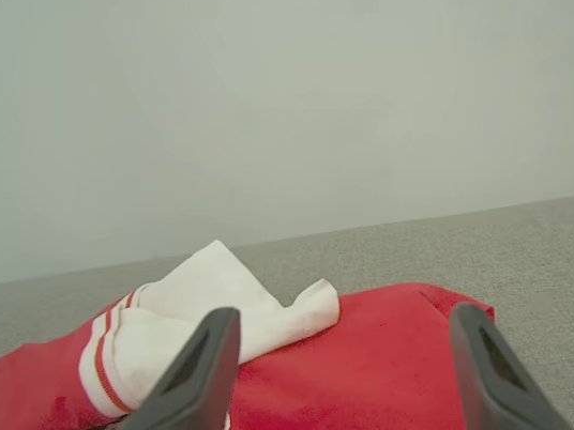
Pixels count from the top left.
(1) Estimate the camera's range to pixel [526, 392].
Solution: 7.8 cm.
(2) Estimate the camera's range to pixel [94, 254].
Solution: 71.6 cm.
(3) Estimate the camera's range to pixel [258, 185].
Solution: 65.7 cm.
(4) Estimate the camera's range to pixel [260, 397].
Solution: 22.2 cm.
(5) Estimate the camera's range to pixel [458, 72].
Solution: 58.6 cm.
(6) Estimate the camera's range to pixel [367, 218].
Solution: 65.2 cm.
